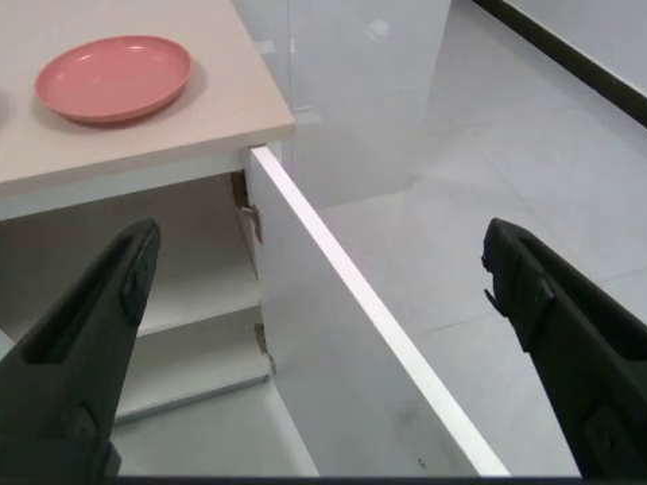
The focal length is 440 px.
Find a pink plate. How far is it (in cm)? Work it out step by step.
Location: (116, 78)
Edges: (39, 98), (191, 60)
Apparent size = sqrt((191 - 39)^2 + (98 - 60)^2) = 157 px
Real size: about 16.7 cm
Distance = focal length * real size / apparent size = 440 * 16.7 / 157 = 46.8 cm
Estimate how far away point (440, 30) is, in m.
1.11
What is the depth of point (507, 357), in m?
1.10
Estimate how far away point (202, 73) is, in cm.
51.3
